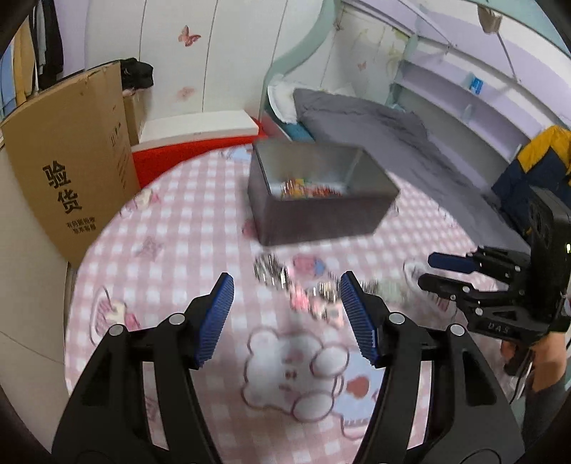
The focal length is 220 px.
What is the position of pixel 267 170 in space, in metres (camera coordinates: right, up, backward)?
(-0.023, 0.058, -0.253)

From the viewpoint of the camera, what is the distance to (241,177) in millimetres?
275

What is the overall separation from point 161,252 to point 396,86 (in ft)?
6.702

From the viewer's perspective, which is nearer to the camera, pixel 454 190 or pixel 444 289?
pixel 444 289

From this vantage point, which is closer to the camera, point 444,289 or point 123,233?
point 444,289

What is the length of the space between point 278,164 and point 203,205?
0.317 ft

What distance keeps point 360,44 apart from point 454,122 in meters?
0.872

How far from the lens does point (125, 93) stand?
0.630 m

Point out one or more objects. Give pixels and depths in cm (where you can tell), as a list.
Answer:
- pink checked cloth (178, 228): 20.2 cm
- cardboard box (71, 157)
- dark grey open box (321, 199): 17.7 cm

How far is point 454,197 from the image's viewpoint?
2.572 feet

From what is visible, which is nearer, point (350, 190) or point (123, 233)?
point (123, 233)

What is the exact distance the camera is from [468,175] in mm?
1142

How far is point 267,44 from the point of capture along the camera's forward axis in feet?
3.214

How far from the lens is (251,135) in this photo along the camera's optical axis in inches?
42.61

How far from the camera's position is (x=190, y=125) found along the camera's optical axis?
1.004 meters

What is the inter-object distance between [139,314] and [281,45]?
1.420m

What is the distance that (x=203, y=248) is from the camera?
19.4 centimetres

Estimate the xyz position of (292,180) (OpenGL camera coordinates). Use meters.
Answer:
(0.006, 0.050, -0.276)
